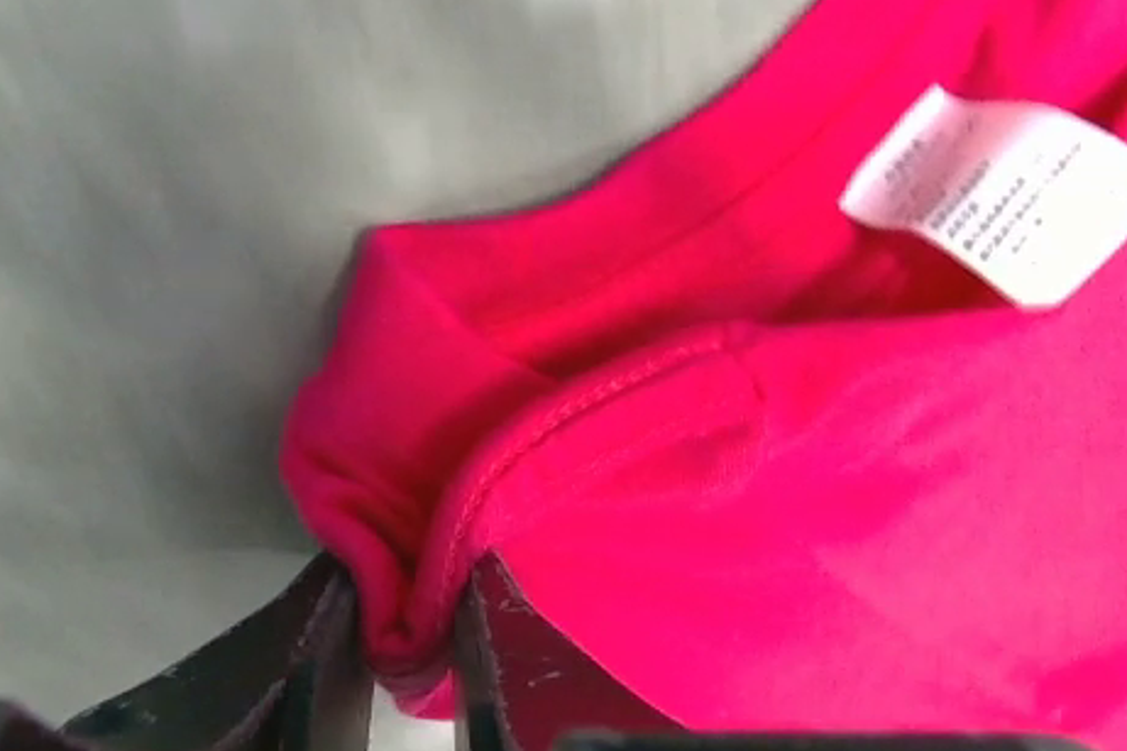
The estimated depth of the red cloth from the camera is 171 mm.
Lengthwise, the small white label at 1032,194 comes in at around 41 mm.
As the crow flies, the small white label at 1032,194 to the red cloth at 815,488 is 58 mm.
